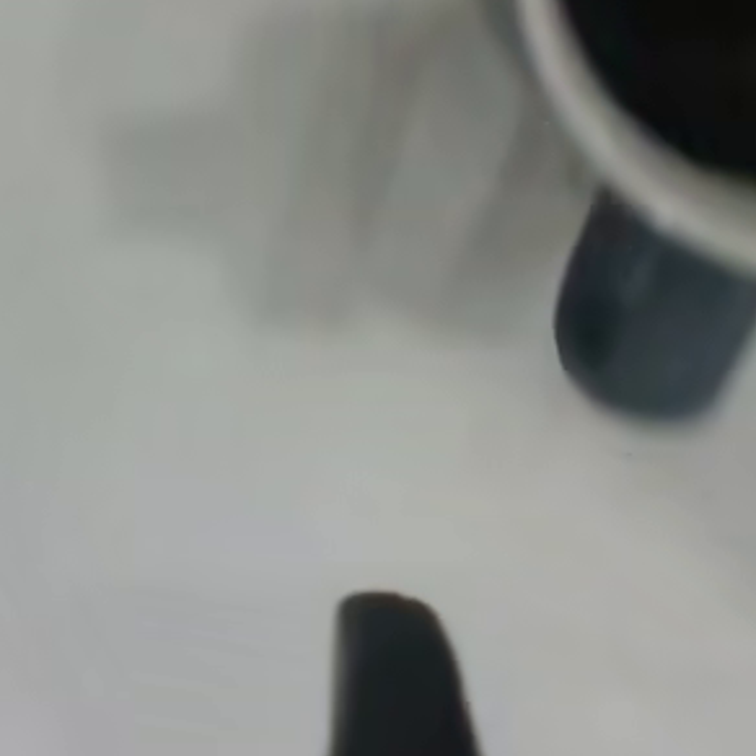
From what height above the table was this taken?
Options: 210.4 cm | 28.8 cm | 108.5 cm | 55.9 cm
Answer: 28.8 cm
